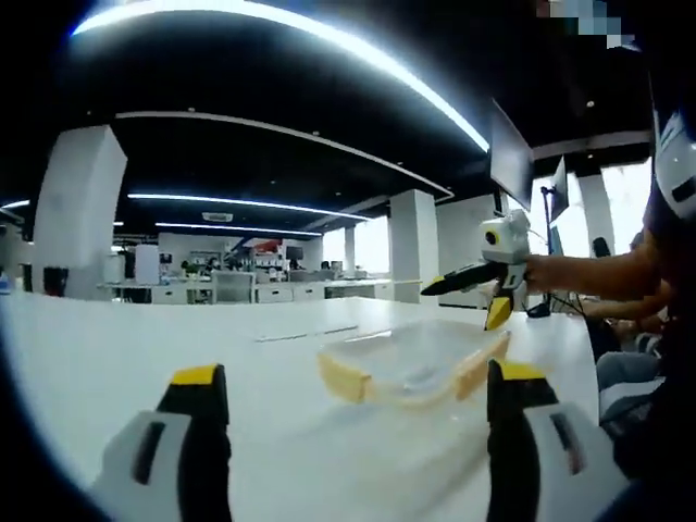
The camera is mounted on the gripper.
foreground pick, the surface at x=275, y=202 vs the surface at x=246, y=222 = surface at x=275, y=202
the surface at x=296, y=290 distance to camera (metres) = 2.52
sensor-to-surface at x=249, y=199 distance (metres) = 4.65
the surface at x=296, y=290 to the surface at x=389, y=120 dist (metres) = 2.48
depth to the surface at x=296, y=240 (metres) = 6.18
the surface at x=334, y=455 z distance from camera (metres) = 0.14
